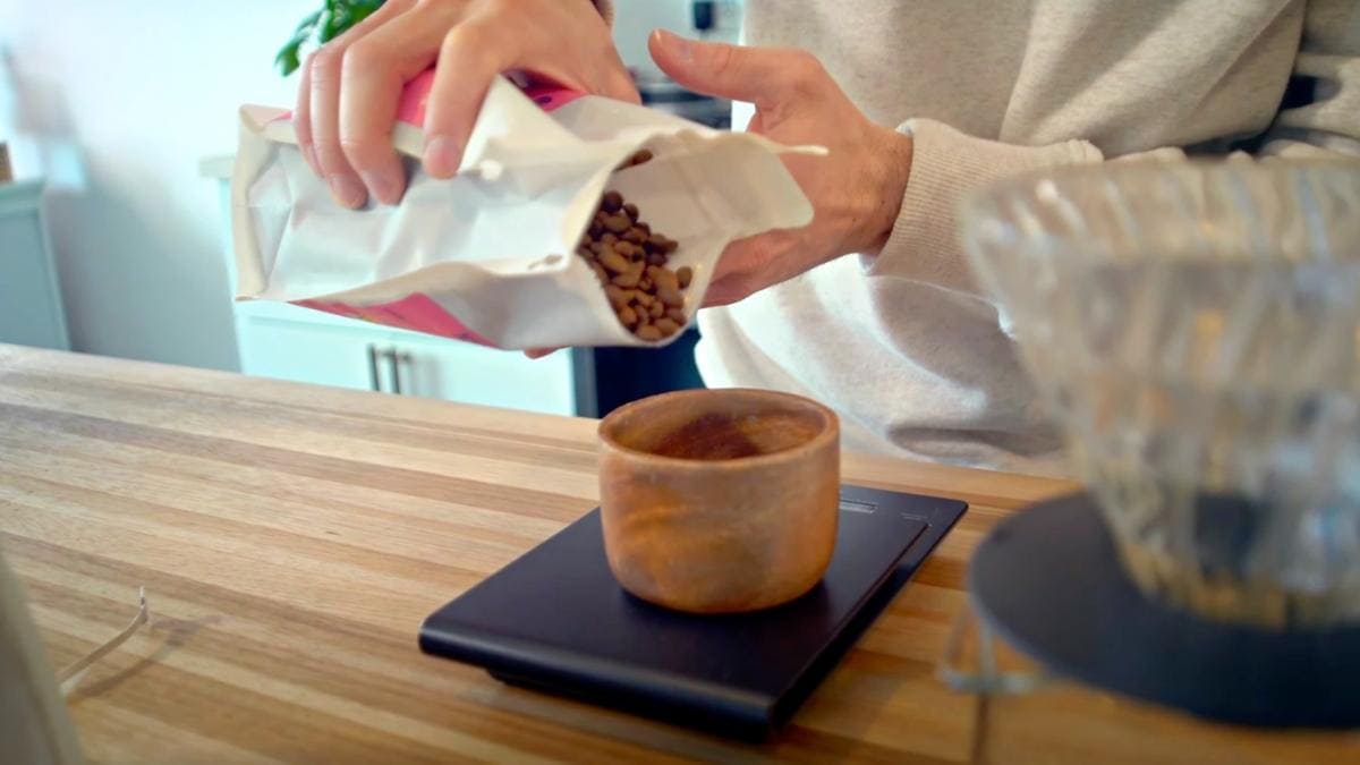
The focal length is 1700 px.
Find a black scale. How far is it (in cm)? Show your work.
Location: (686, 649)
Edges: (424, 649), (946, 532)
Size in the image = √((946 − 424)² + (649 − 532)²) = 535 px
Physical size ≈ 17.8 cm
Depth = focal length × physical size / size in the image = 1700 × 17.8 / 535 = 56.6 cm
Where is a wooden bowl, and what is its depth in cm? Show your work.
Location: (720, 499)
Edges: (603, 512), (839, 485)
Size in the image = √((839 − 603)² + (512 − 485)²) = 238 px
Physical size ≈ 7.9 cm
Depth = focal length × physical size / size in the image = 1700 × 7.9 / 238 = 56.4 cm
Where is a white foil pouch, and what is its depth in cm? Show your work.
Location: (501, 218)
Edges: (236, 243), (798, 189)
Size in the image = √((798 − 236)² + (243 − 189)²) = 565 px
Physical size ≈ 20.7 cm
Depth = focal length × physical size / size in the image = 1700 × 20.7 / 565 = 62.3 cm
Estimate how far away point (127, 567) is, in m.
0.678
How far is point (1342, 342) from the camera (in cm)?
40.1
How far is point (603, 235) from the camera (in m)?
0.611
